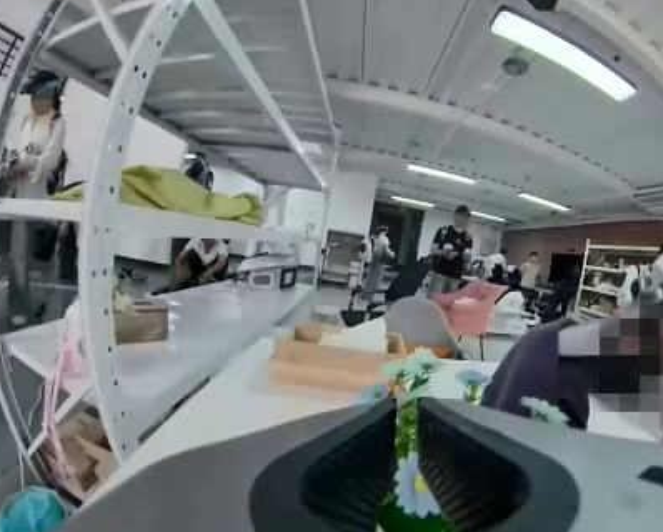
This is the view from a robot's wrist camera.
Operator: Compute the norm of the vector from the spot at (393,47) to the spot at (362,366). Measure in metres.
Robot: 2.727 metres
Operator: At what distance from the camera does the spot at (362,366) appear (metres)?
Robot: 0.410 metres
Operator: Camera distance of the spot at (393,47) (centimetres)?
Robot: 192.4 centimetres
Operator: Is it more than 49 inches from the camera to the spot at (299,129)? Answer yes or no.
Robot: yes
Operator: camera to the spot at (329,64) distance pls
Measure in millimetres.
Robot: 2430 millimetres
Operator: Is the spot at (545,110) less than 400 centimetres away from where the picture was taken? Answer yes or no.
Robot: yes
